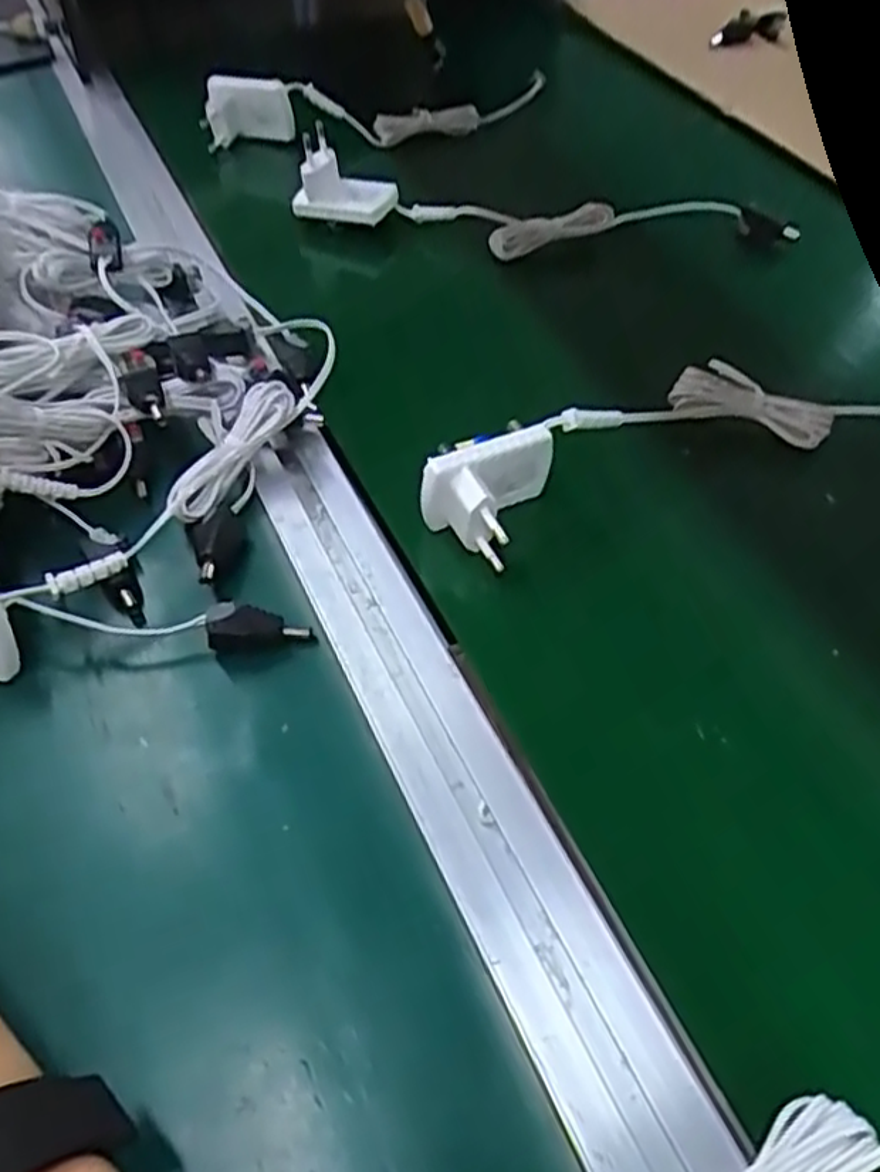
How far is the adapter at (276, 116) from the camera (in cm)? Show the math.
Endpoints: (204, 109), (526, 105)
True span ~ 22.7 cm
Apparent span = sqrt((526 - 204)**2 + (109 - 105)**2) = 322 px
Focal length ~ 870 px
Distance from the camera = focal length * true span / apparent span = 870 * 22.7 / 322 = 61.3 cm
